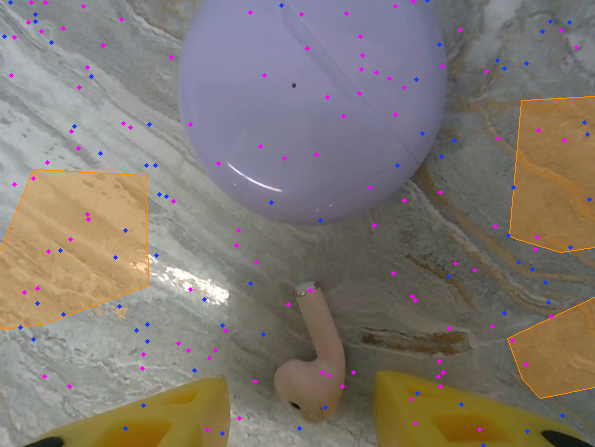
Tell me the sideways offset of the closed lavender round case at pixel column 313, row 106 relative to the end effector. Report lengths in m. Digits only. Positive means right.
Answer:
+0.002
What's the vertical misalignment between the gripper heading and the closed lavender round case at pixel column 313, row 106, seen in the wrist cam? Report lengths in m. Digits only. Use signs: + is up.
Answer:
+0.065
